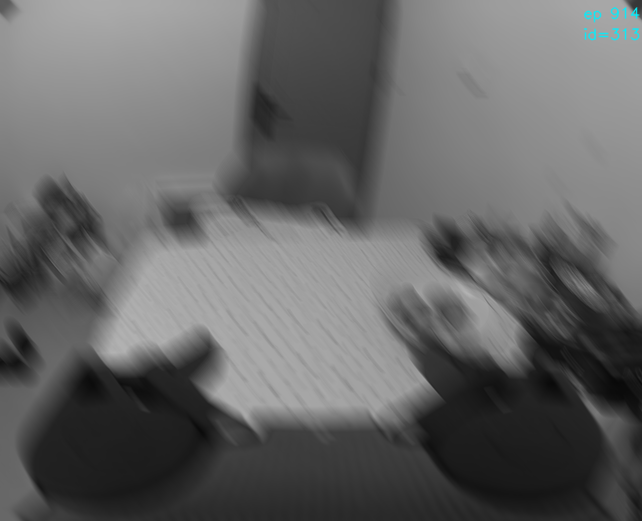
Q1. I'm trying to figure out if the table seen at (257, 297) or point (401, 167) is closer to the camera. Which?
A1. The table seen at (257, 297) is nearer.

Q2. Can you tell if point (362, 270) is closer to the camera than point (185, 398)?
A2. No.

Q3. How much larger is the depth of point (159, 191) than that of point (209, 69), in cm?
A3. It's 26.2 centimeters farther away.

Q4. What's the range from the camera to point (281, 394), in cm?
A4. It's about 32.0 centimeters away.

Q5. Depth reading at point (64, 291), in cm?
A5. It's roughly 125.2 centimeters from the lens.

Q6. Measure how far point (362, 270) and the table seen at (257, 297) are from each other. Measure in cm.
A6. approx 22.5 centimeters

